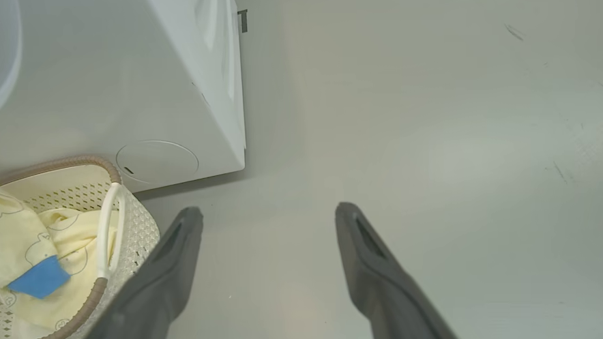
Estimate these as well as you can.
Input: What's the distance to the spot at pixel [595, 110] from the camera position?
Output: 19.6 inches
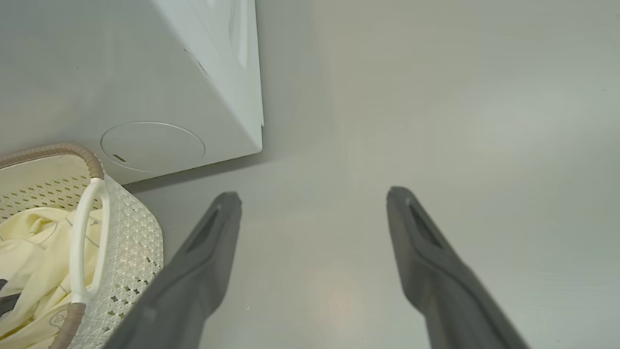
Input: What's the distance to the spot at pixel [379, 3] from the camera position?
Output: 23.0 inches
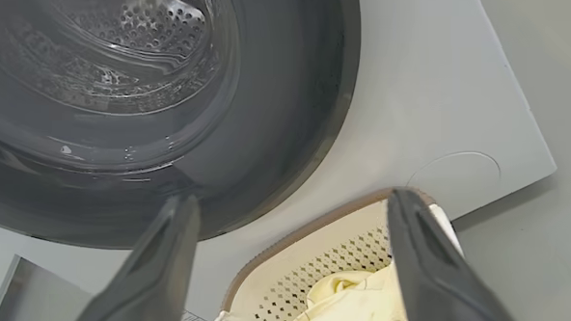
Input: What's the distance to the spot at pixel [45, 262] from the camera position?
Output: 24.0 inches
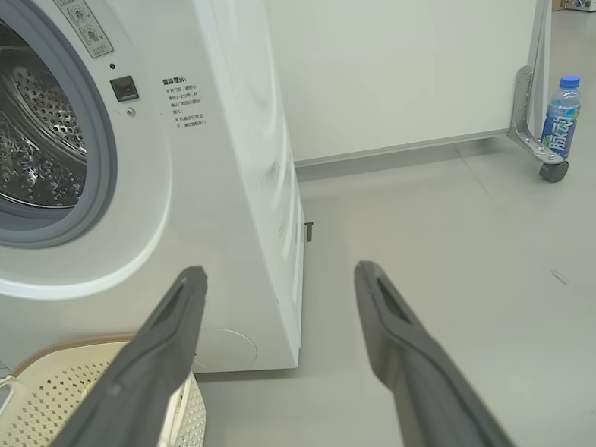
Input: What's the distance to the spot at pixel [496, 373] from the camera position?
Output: 21.9 inches
